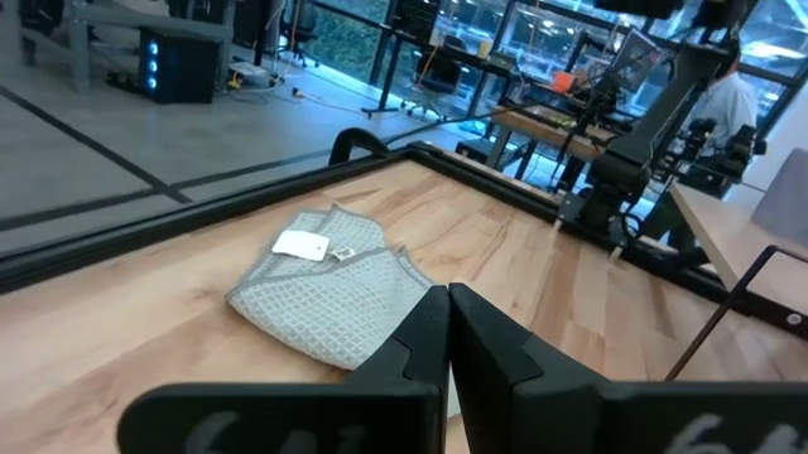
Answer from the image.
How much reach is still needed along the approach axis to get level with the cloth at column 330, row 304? 18.9 cm
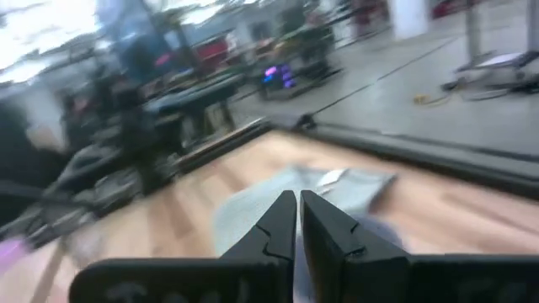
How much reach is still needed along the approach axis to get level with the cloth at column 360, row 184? 26.7 cm
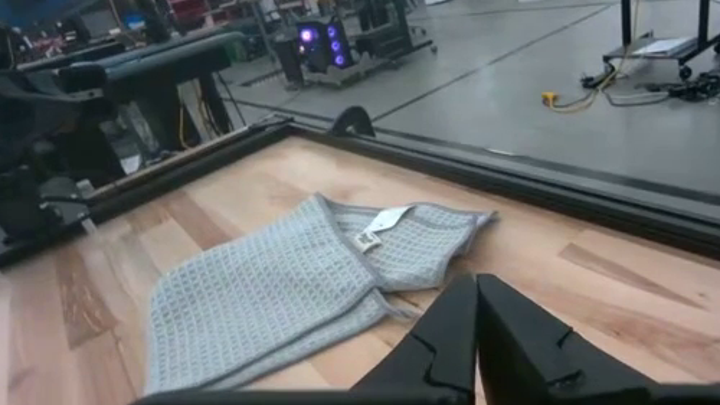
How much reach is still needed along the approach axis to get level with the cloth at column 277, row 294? 22.8 cm
